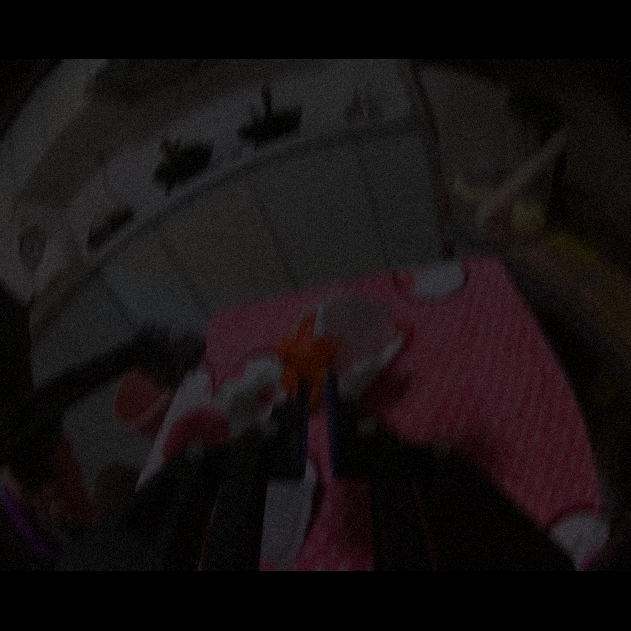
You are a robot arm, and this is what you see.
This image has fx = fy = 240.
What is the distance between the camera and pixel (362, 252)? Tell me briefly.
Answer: Pixel (362, 252) sits 94.7 centimeters from the camera.
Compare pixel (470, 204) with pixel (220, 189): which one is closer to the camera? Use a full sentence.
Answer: Between pixel (470, 204) and pixel (220, 189), the one more in the foreground is pixel (470, 204).
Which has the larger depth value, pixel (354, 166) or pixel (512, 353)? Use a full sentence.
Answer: Ranking pixel (354, 166) and pixel (512, 353) by depth, the farther comes out as pixel (354, 166).
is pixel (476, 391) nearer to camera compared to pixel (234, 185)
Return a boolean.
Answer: True
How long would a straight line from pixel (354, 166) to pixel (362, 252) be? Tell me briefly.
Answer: Pixel (354, 166) and pixel (362, 252) are 35.1 centimeters apart.
